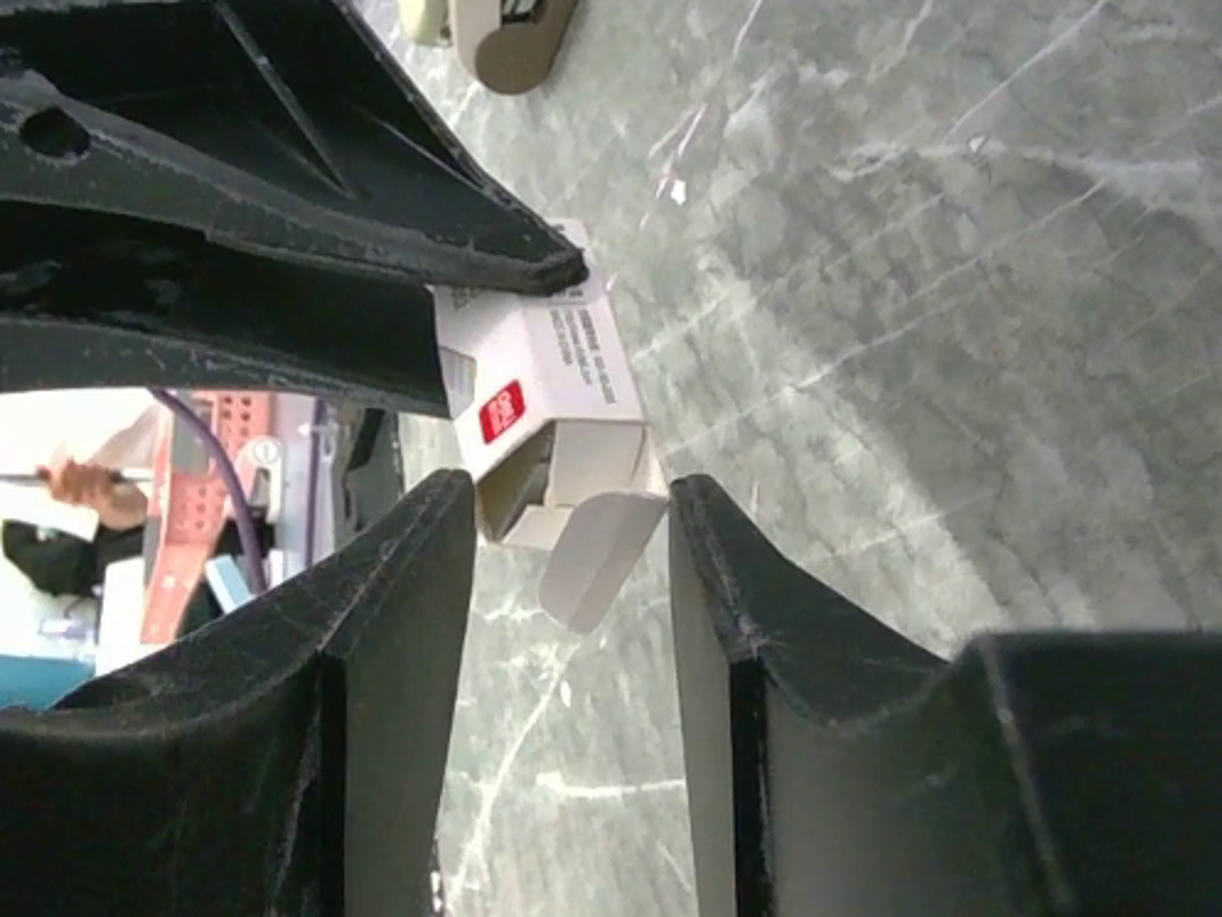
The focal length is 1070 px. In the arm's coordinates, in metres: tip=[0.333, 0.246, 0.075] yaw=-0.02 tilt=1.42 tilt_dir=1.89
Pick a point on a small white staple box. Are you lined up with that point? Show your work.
Small white staple box: pixel (544, 404)
Where the gripper would land, going straight down: (616, 499)
Error right in the image ≈ 0.000 m
Error up in the image ≈ 0.012 m
Image right, in the arm's axes = (cos(yaw), sin(yaw)) = (cos(-0.02), sin(-0.02)) = (1.000, -0.020)
Image up, in the arm's axes = (-sin(yaw), cos(yaw)) = (0.020, 1.000)
Move = error right · image right + error up · image up = 0.000 · (1.000, -0.020) + 0.012 · (0.020, 1.000) = (0.000, 0.012) m
New position = tip + move = (0.333, 0.246) + (0.000, 0.012) = (0.333, 0.258) m
Length of the move = √(0.000² + 0.012²) = 0.012 m
Lined up (within 0.02 m)? 0.012 < 0.02, so yes
